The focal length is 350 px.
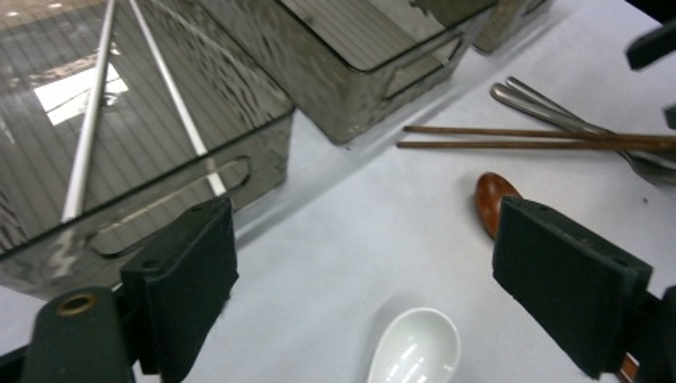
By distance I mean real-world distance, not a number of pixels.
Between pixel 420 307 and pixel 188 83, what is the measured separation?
0.237 m

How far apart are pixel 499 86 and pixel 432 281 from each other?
0.204m

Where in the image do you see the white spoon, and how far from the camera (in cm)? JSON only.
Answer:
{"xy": [415, 348], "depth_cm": 19.6}

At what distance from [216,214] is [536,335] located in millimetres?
228

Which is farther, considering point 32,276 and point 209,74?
point 209,74

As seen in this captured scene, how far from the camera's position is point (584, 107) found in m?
0.337

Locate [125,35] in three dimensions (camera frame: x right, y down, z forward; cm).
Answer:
(-17.6, -12.9, 28.4)

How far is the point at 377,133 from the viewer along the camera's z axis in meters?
0.281

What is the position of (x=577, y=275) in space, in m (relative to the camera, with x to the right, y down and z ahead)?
(0.049, 0.017, 0.070)

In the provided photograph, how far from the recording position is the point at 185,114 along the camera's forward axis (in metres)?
0.253

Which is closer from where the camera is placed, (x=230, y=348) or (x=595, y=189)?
(x=230, y=348)

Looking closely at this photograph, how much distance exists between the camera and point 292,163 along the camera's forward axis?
0.836 ft

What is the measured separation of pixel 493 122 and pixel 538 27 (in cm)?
17.2

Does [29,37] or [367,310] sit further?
[29,37]

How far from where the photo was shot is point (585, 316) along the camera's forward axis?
0.069m

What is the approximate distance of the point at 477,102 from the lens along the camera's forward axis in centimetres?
31.6

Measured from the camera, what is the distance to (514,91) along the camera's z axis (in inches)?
12.77

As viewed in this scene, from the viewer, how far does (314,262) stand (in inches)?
8.79
